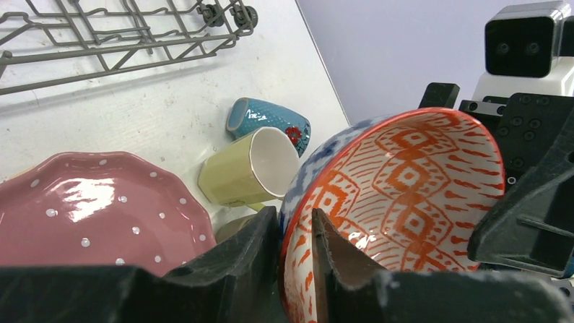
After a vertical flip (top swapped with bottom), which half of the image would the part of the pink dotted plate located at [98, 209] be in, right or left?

Left

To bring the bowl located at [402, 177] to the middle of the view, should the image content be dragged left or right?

Left

